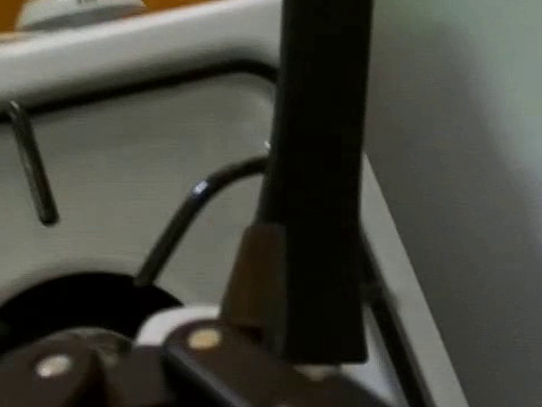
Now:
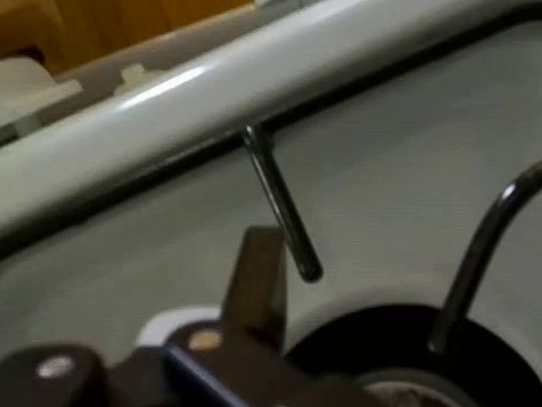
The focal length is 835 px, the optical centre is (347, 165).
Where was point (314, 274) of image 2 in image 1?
[50, 219]
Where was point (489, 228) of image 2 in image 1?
[185, 211]
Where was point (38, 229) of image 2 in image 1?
out of view
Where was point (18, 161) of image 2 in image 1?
out of view
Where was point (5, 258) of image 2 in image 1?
out of view
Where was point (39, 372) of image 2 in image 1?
on the gripper
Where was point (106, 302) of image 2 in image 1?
out of view
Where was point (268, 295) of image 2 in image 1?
on the gripper
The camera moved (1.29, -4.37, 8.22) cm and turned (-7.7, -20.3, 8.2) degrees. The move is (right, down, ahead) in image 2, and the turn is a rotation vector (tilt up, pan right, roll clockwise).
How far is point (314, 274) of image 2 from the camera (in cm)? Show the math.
In image 1: (50, 219)
Lens distortion: small
With the camera's turn undone = (50, 219) rotated by (7.7, 20.3, -8.2) degrees = (359, 125)
Shift in y = 125 − 274 = -149 px
Pixels from centre = 125 − 165 = -40 px
Depth = (focal length × move down − pixels from centre × move ahead) / shift = (835 × (-4.37) − (-40) × 8.22) / (-149) = (-3648.95 − (-328.8)) / (-149) = -3320.15 / (-149) = 22.3 cm
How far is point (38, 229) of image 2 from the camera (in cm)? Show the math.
In image 1: out of view, so can't triangulate
Depth ≈ 26.4 cm
